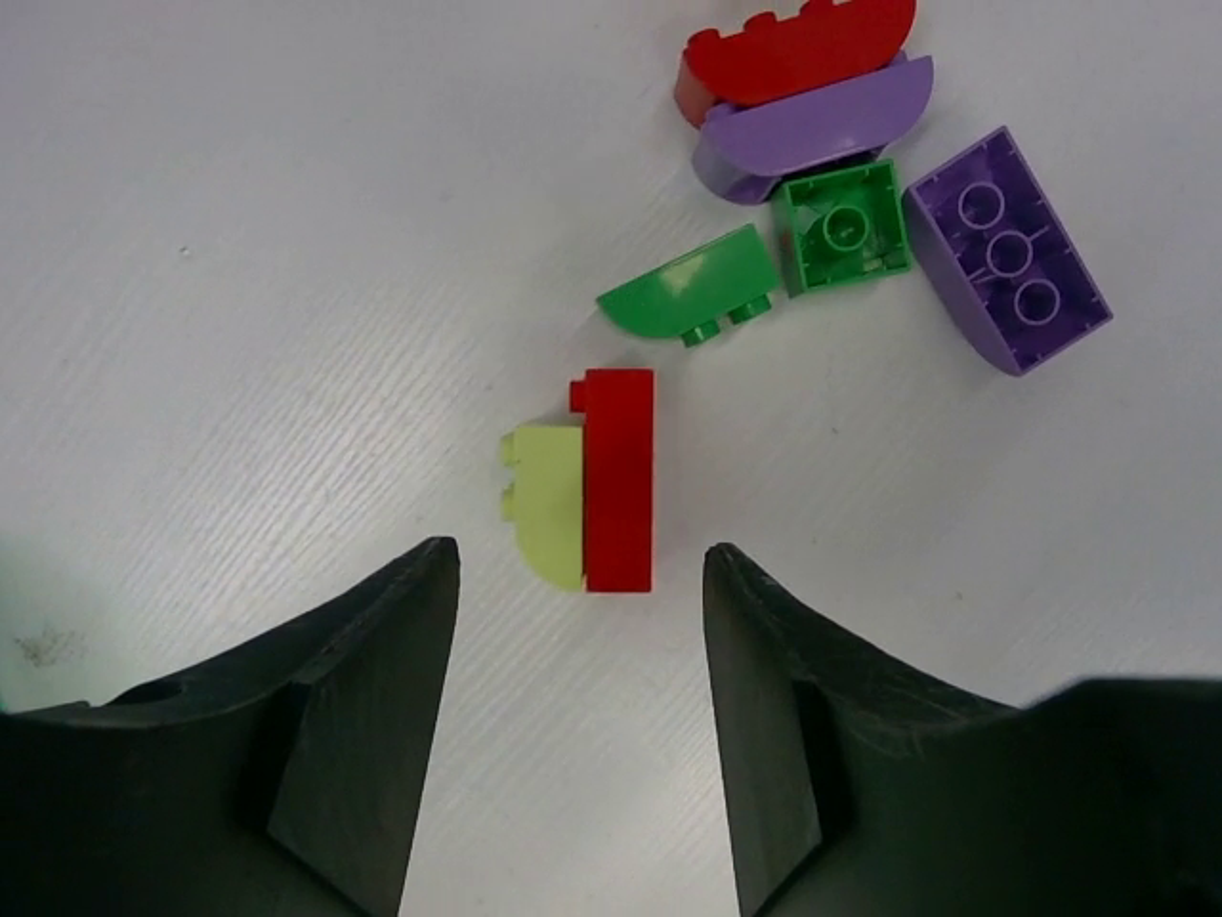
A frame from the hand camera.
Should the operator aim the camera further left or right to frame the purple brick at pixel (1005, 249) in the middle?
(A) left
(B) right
(B) right
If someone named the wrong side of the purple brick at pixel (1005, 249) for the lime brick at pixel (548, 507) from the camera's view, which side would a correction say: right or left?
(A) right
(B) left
(B) left
